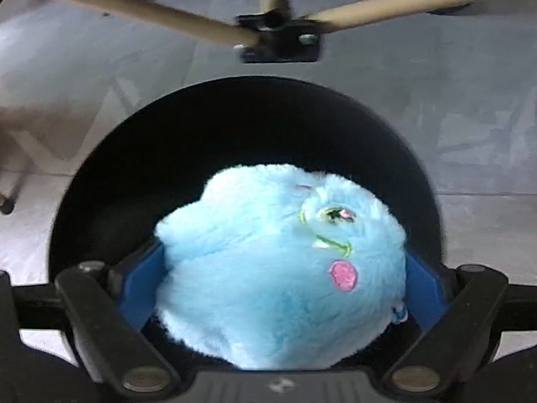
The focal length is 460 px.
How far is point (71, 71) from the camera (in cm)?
72.6
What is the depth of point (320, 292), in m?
0.11
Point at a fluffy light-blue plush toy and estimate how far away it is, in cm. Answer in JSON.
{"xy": [287, 263], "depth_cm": 11.2}
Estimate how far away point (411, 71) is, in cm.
66.8
